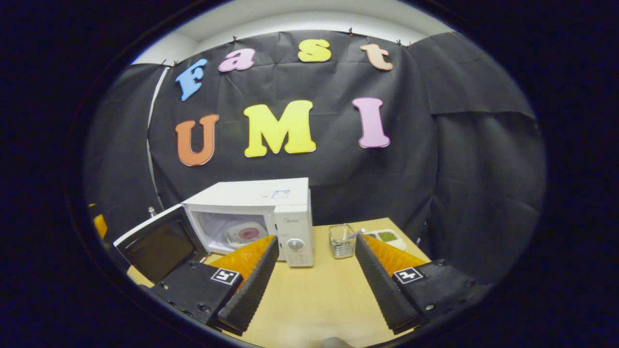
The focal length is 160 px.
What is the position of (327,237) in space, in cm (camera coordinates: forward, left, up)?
(59.0, -7.0, -27.7)

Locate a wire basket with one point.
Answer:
(342, 240)

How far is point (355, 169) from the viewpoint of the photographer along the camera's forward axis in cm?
76.5

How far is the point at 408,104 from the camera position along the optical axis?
0.69m

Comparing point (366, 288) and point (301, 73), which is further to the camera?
point (301, 73)

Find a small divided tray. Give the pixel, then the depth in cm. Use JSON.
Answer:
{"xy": [387, 237], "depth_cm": 51.3}

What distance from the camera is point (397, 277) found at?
6.1cm

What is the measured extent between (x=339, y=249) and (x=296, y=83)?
0.89 meters

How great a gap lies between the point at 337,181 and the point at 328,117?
37.5 centimetres

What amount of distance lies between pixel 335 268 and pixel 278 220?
0.27 m

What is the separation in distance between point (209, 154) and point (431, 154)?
4.227 feet

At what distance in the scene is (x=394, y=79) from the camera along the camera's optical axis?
65.0 cm

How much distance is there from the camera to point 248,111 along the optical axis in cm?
69.2

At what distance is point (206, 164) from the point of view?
709 millimetres

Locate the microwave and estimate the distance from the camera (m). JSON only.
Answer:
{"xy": [256, 208], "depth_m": 0.380}

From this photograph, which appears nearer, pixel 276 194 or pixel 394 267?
pixel 394 267

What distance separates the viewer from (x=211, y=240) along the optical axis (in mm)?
460

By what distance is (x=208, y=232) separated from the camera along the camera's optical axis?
459mm

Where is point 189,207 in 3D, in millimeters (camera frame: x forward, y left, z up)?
(379, 393, -108)
